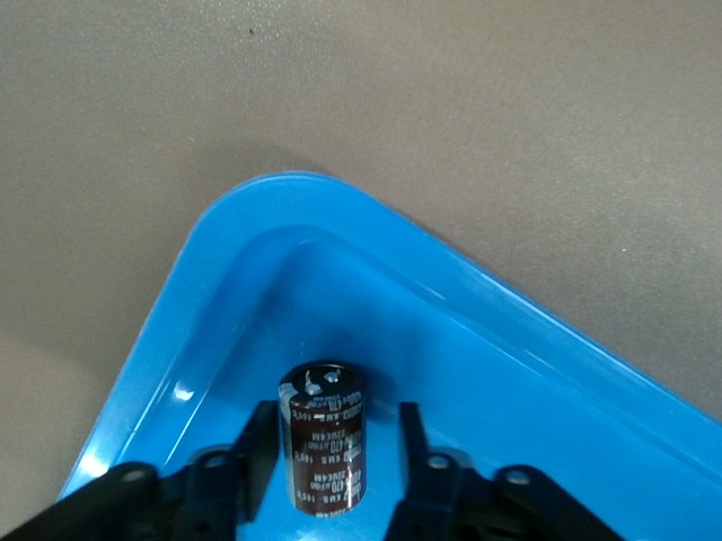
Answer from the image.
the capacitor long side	0.051 m
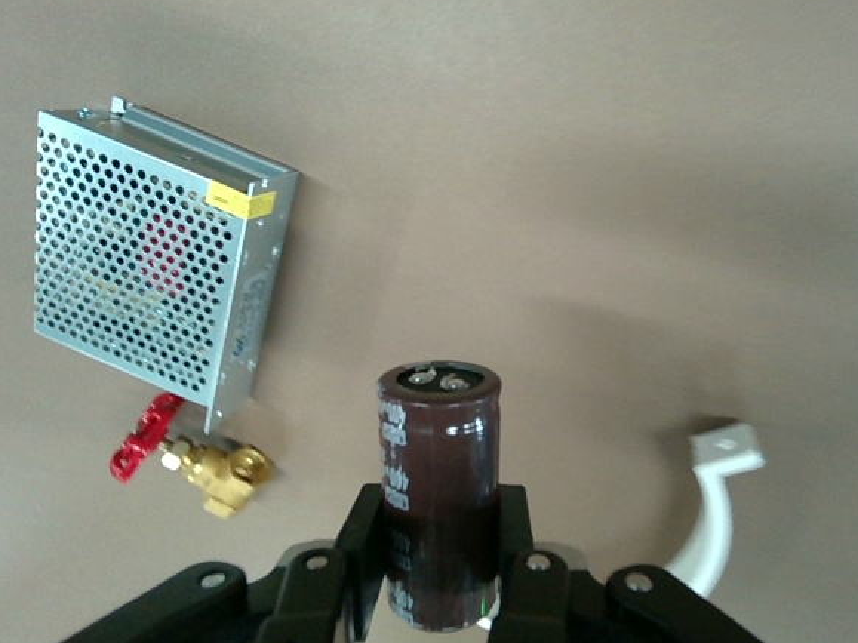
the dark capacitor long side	0.067 m
